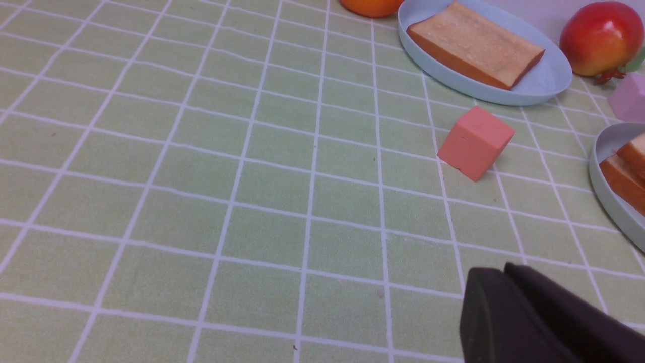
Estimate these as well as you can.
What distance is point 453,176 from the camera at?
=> 35.7 centimeters from the camera.
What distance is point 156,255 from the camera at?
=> 24.3 centimeters from the camera.
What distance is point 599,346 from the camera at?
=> 8.1 centimeters from the camera.
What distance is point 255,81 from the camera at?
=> 38.2 centimeters from the camera.
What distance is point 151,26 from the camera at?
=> 40.1 centimeters from the camera.
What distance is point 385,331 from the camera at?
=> 24.5 centimeters from the camera.
